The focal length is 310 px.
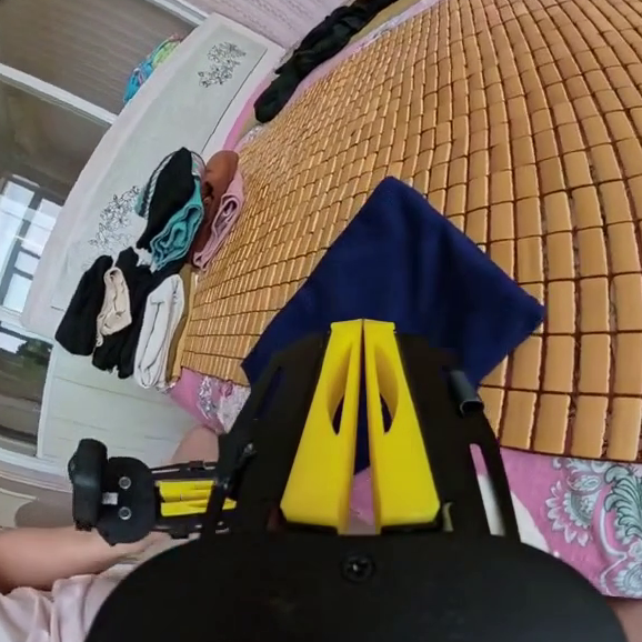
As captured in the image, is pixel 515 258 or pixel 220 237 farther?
pixel 220 237

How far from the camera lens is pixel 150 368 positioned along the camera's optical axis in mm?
765

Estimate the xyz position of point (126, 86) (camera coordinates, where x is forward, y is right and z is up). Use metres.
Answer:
(1.379, -1.233, 1.404)

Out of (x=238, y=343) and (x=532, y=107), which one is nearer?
(x=532, y=107)

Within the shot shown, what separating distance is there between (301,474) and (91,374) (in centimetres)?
157.2

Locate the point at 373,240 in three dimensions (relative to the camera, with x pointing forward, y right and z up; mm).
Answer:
(322, 55, 86)

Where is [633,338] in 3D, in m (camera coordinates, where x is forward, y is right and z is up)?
(0.136, 0.202, -0.011)

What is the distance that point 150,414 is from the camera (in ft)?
4.450

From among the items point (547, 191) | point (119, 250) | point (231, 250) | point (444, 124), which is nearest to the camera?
point (547, 191)

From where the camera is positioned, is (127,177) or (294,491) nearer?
(294,491)

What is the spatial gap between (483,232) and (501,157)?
0.095m

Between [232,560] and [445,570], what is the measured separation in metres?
0.038

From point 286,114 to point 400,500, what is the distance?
1098 millimetres

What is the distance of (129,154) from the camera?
115.5 cm

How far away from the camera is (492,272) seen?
22.1 centimetres

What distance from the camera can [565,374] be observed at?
170mm

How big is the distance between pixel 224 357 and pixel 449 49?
693 mm

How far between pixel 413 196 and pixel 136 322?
79.3 cm

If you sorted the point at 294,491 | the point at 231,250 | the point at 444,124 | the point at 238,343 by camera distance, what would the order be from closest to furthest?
the point at 294,491 < the point at 444,124 < the point at 238,343 < the point at 231,250

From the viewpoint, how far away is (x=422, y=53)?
0.430 metres

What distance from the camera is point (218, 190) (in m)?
0.786

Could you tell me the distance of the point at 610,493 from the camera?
0.123m

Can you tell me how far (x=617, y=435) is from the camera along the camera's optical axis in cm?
13.0
